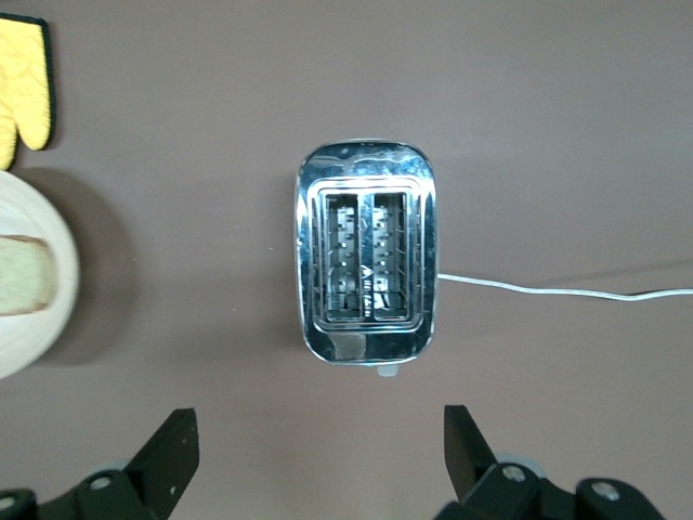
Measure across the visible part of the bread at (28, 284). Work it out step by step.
Real size ≈ 11.4 cm
Edges: (28, 237), (28, 312)
Size in pixels = 312 − 237 = 75 px
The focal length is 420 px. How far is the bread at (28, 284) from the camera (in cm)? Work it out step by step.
Distance = focal length × real size / size in pixels = 420 × 11.4 / 75 = 63.8 cm
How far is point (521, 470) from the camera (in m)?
0.104
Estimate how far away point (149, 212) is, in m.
0.631
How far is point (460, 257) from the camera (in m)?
0.634
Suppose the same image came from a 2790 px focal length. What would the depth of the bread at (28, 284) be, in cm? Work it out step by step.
Distance = focal length × real size / size in pixels = 2790 × 11.4 / 75 = 424.1 cm
